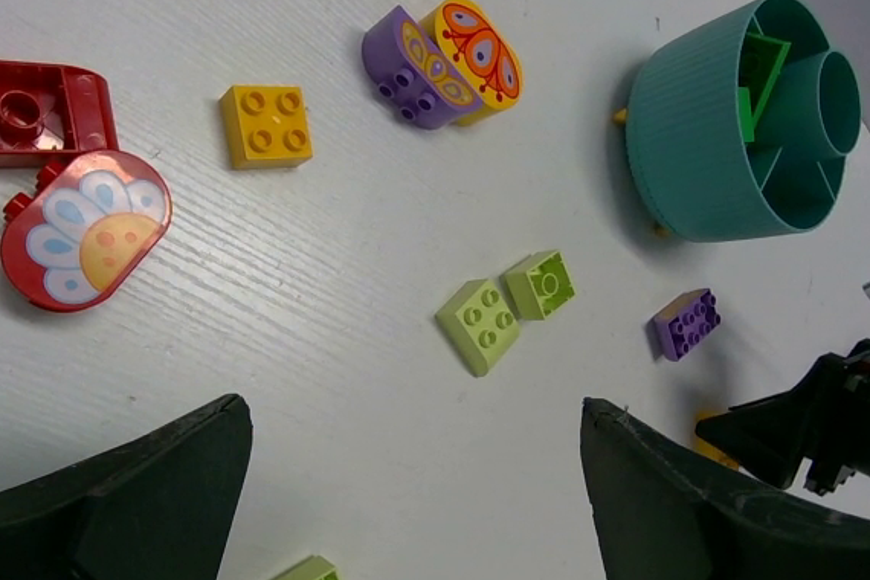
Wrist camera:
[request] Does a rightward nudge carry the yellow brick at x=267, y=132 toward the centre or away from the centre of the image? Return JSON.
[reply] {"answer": "toward the centre"}
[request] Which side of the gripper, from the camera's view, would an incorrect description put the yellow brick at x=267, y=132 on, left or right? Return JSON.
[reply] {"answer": "right"}
